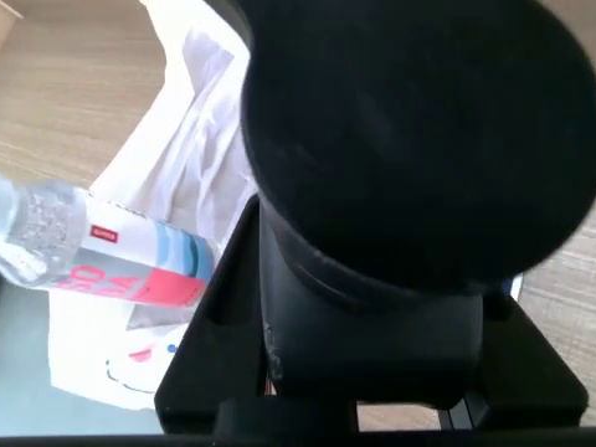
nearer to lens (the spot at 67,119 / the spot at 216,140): spot at 216,140
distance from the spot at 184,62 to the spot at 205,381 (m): 0.328
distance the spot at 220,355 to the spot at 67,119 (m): 0.485
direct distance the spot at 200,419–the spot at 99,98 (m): 0.466
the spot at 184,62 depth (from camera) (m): 0.343
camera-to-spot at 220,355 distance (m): 0.075
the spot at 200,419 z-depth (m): 0.068
